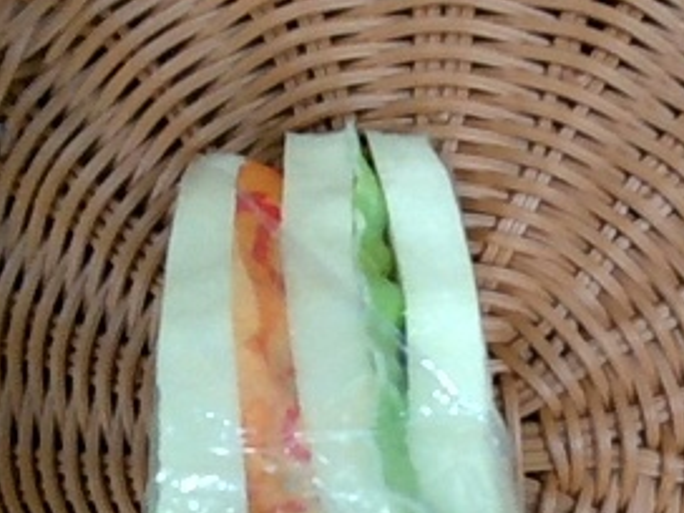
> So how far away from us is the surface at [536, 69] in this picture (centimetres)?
18.8
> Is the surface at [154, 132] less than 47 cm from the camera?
Yes
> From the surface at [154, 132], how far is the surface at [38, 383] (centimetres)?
5.6
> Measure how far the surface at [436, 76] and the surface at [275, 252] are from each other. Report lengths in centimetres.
5.7
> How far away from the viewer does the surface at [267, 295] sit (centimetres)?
14.9
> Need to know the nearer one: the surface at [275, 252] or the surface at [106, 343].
surface at [275, 252]
